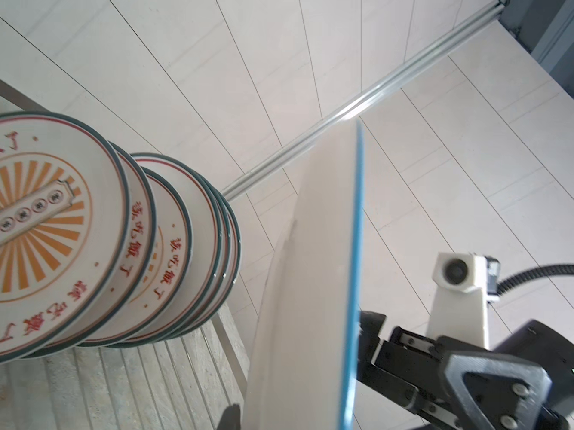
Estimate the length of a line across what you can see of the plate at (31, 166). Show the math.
True span ≈ 18.0 cm
Edges: (4, 114), (31, 351)
Apparent span = √((31 − 4)² + (351 − 114)²) = 239 px
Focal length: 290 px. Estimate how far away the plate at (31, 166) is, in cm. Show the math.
Depth = focal length × true span ÷ apparent span = 290 × 18.0 ÷ 239 = 21.8 cm
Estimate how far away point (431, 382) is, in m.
0.245
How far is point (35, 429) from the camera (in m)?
0.249
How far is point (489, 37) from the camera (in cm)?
74.5
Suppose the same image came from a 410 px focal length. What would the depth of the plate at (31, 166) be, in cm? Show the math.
Depth = focal length × true span ÷ apparent span = 410 × 18.0 ÷ 239 = 30.9 cm
